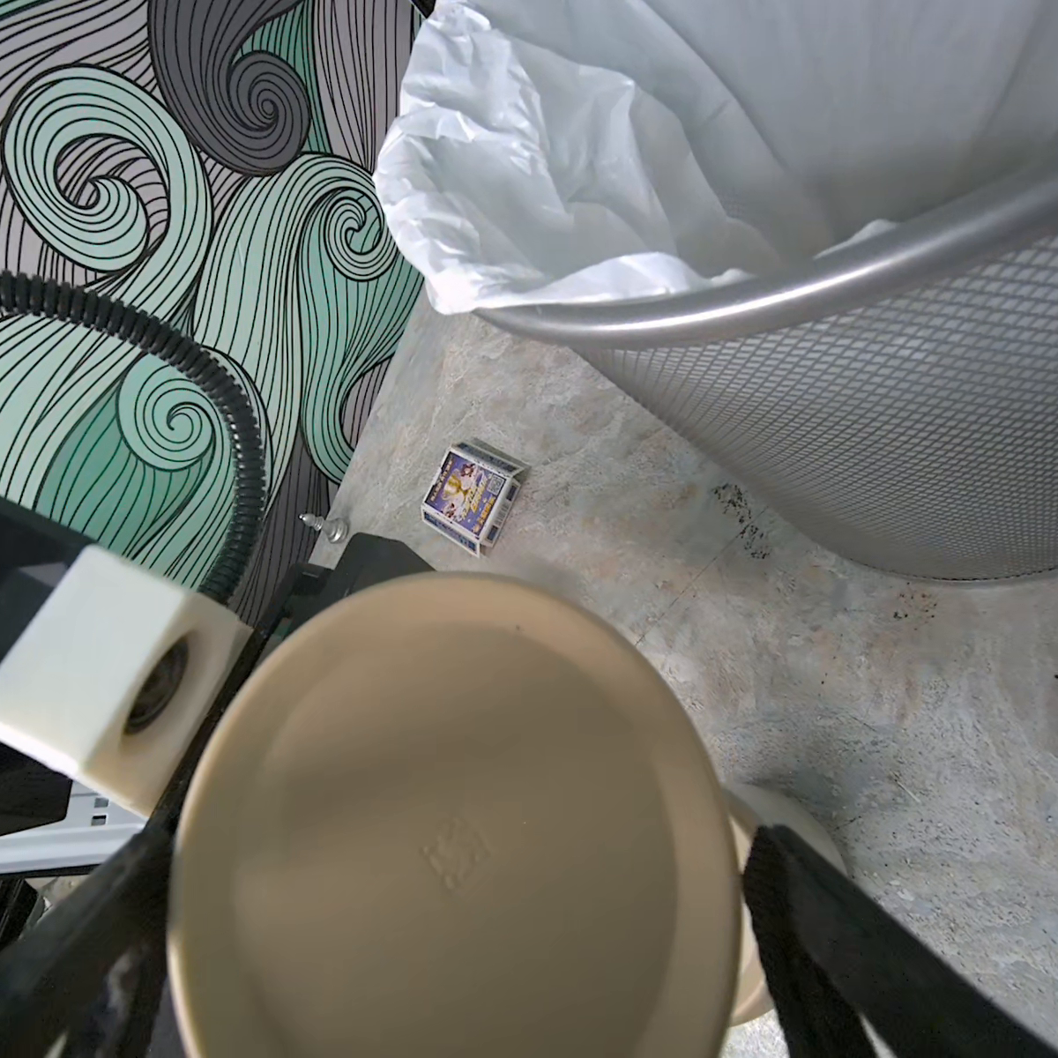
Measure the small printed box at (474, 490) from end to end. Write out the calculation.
Actual size ≈ 8.7 cm
Edges: (450, 539), (494, 450)
Apparent size = √((494 - 450)² + (539 - 450)²) = 99 px
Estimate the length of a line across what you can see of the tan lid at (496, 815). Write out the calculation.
Actual size ≈ 7.9 cm
Edges: (182, 815), (726, 815)
Apparent size = 726 - 182 = 544 px
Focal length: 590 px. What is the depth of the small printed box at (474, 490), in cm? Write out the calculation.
Distance = focal length · actual size / apparent size = 590 · 8.7 / 99 = 51.8 cm
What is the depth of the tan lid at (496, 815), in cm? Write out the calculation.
Distance = focal length · actual size / apparent size = 590 · 7.9 / 544 = 8.6 cm
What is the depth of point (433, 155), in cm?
20.4
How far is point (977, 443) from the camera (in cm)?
16.7
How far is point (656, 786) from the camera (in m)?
0.088
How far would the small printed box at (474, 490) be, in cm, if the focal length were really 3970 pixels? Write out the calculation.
Distance = focal length · actual size / apparent size = 3970 · 8.7 / 99 = 348.9 cm
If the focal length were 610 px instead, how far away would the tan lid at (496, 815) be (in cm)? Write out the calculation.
Distance = focal length · actual size / apparent size = 610 · 7.9 / 544 = 8.9 cm
